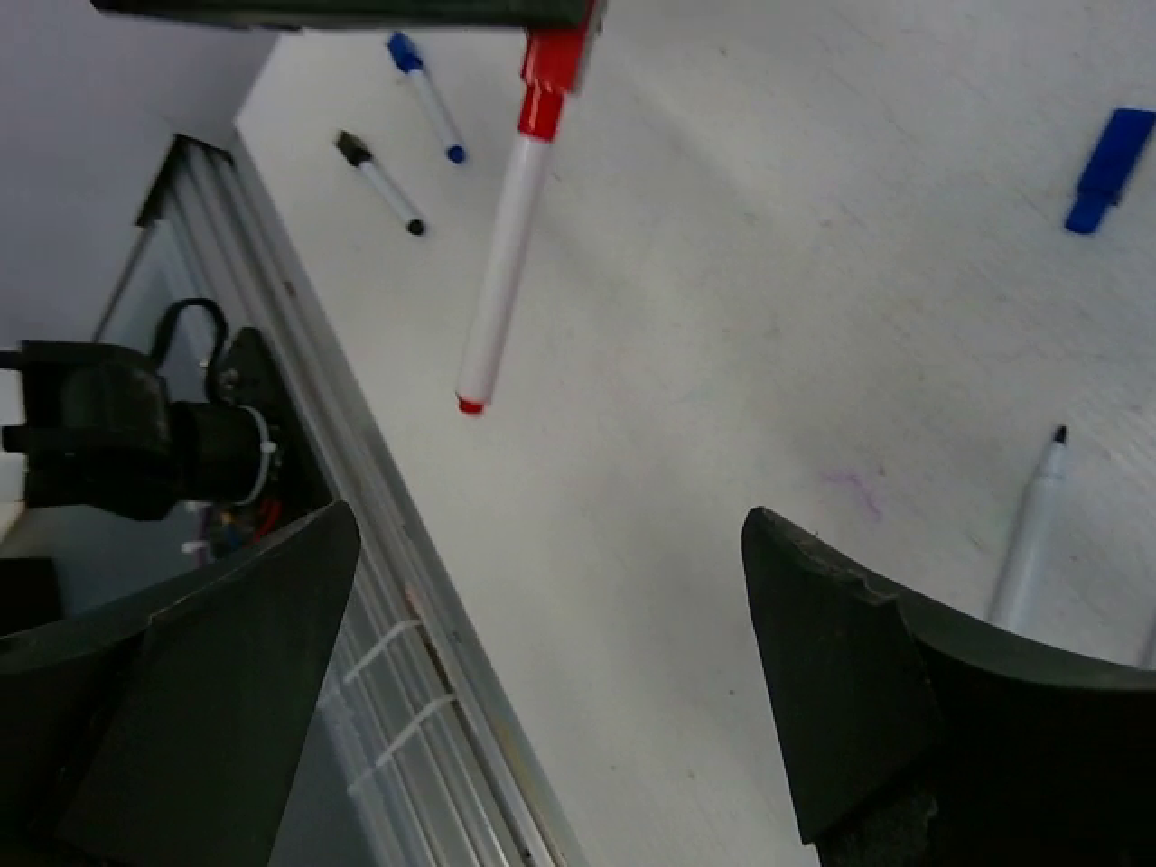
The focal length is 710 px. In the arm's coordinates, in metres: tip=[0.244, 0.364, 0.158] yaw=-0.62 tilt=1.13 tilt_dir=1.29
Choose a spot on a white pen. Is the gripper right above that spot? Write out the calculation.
White pen: pixel (1037, 510)
Going straight down, the gripper lands at: (780, 533)
Gap right in the image ≈ 0.082 m
Gap up in the image ≈ 0.007 m
Image right, in the arm's axes = (cos(yaw), sin(yaw)) = (cos(-0.62), sin(-0.62)) = (0.814, -0.581)
Image up, in the arm's axes = (-sin(yaw), cos(yaw)) = (0.581, 0.814)
Move = gap right × image right + gap up × image up = 0.082 × (0.814, -0.581) + 0.007 × (0.581, 0.814) = (0.071, -0.042) m
New position = tip + move = (0.244, 0.364) + (0.071, -0.042) = (0.315, 0.322) m
Distance to move = √(0.071² + (-0.042)²) = 0.082 m
Lined up (within 0.02 m)? 0.082 ≥ 0.02, so no
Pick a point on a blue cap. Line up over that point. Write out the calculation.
Blue cap: pixel (403, 53)
Going straight down, the gripper lands at: (780, 533)
Gap right in the image ≈ -0.212 m
Gap up in the image ≈ 0.280 m
Image right, in the arm's axes = (cos(yaw), sin(yaw)) = (cos(-0.62), sin(-0.62)) = (0.814, -0.581)
Image up, in the arm's axes = (-sin(yaw), cos(yaw)) = (0.581, 0.814)
Move = gap right × image right + gap up × image up = -0.212 × (0.814, -0.581) + 0.280 × (0.581, 0.814) = (-0.010, 0.351) m
New position = tip + move = (0.244, 0.364) + (-0.010, 0.351) = (0.234, 0.715) m
Distance to move = √((-0.010)² + 0.351²) = 0.351 m
Lined up to begin with (within 0.02 m)? 0.351 ≥ 0.02, so no
